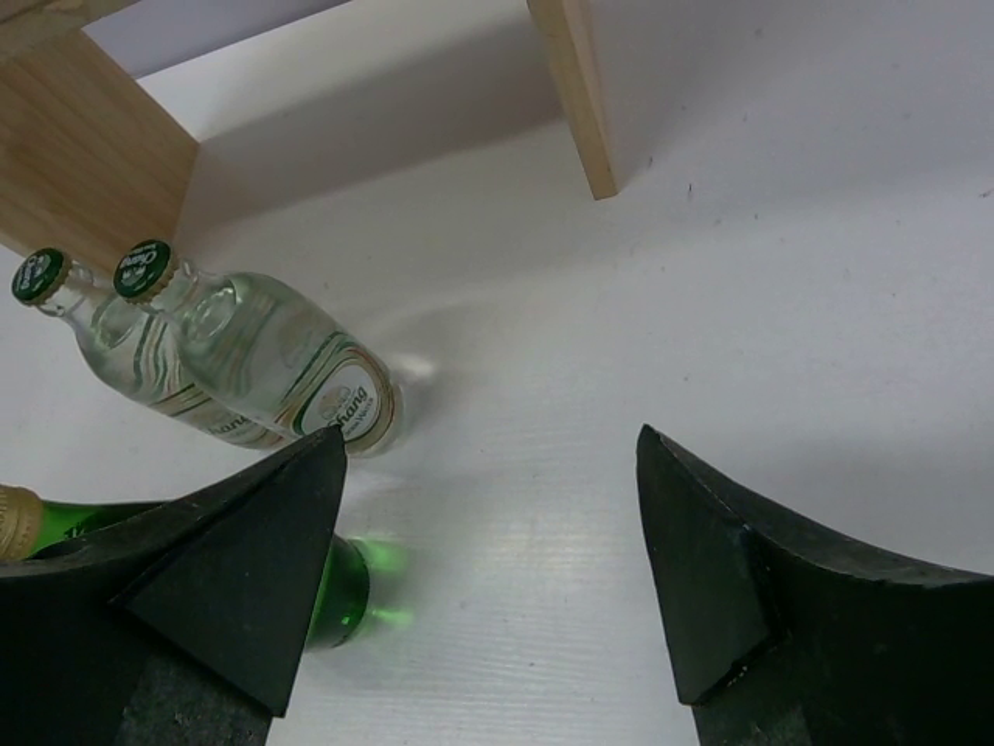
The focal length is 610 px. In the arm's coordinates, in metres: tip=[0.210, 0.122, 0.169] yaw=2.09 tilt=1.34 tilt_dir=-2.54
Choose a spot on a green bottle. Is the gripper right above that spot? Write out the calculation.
Green bottle: at (36, 524)
Going straight down, the gripper lands at: (626, 554)
Gap right in the picture ≈ -0.157 m
Gap up in the picture ≈ -0.009 m, ignoring height (the point only appears above the landing spot because of the viewpoint)
Picture right, in the arm's axes = (cos(yaw), sin(yaw)) = (cos(2.09), sin(2.09)) = (-0.496, 0.868)
Picture up, in the arm's axes = (-sin(yaw), cos(yaw)) = (-0.868, -0.496)
Move = gap right * picture right + gap up * picture up = -0.157 * (-0.496, 0.868) + (-0.009) * (-0.868, -0.496) = (0.086, -0.132) m
Goal = tip + move = (0.210, 0.122) + (0.086, -0.132) = (0.296, -0.010) m
Distance to move = sqrt(0.086^2 + (-0.132)^2) = 0.158 m
Lined up (within 0.02 m)? 0.158 >= 0.02, so no
